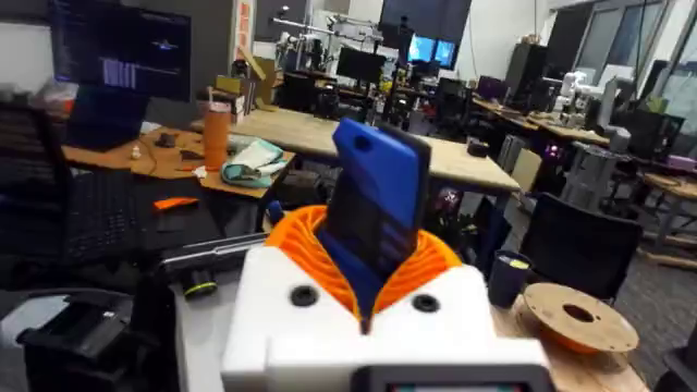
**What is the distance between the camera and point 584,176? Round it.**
340 cm.

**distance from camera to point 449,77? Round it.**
615 cm.

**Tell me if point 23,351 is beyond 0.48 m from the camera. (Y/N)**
N.

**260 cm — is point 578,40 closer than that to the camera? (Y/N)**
N.

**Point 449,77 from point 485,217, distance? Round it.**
425 cm.

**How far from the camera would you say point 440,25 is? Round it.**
599 cm.

